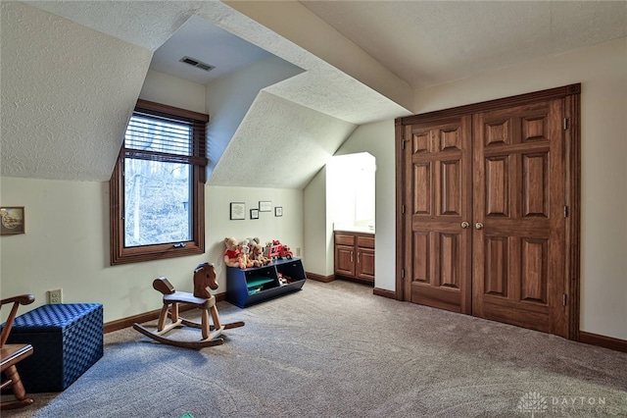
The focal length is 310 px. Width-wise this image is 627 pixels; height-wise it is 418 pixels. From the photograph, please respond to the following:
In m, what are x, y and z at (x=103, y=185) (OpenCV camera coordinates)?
(-1.89, -0.21, 2.75)

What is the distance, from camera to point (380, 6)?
6.56 ft

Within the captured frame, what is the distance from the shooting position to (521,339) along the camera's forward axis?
2631 mm

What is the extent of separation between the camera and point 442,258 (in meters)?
3.35

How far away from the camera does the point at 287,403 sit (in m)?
1.79

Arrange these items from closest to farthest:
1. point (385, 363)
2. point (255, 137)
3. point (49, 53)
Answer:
point (49, 53) < point (385, 363) < point (255, 137)

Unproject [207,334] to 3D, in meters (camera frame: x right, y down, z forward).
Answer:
(-0.88, 1.03, 2.53)

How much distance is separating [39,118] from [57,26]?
65 centimetres

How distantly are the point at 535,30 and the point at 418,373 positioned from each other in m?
2.64

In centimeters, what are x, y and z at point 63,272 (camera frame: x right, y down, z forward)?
(-205, 52, 250)

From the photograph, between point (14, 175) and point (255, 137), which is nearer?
point (14, 175)

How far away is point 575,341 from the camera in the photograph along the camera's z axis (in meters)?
2.57

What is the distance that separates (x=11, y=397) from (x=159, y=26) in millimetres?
2376

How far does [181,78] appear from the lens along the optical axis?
3.32 m

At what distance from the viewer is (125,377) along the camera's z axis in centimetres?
204

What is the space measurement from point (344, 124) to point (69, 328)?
333cm

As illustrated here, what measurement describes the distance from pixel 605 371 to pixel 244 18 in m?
3.31

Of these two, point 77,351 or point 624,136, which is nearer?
point 77,351

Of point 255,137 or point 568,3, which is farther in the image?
point 255,137

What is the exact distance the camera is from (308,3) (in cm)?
201

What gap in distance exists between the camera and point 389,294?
3.74 m

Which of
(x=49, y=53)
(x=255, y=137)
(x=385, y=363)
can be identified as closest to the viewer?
(x=49, y=53)

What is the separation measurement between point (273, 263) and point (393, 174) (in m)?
1.84
